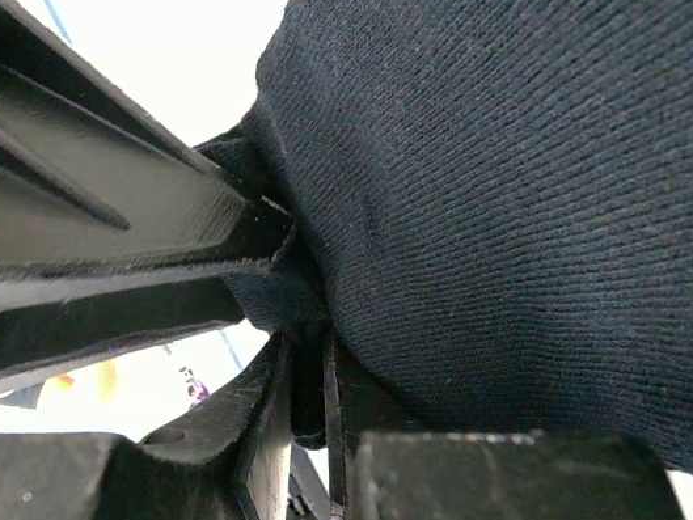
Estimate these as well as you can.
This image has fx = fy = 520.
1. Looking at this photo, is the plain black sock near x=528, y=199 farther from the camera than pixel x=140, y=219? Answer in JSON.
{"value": false}
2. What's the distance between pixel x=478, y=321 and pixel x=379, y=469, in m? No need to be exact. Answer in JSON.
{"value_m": 0.05}
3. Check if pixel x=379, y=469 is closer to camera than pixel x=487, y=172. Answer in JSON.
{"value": true}
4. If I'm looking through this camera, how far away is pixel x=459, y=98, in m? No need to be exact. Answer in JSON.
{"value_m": 0.07}
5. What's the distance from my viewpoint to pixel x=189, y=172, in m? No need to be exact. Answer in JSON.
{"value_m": 0.11}
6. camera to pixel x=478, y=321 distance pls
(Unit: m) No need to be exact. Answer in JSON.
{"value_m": 0.09}
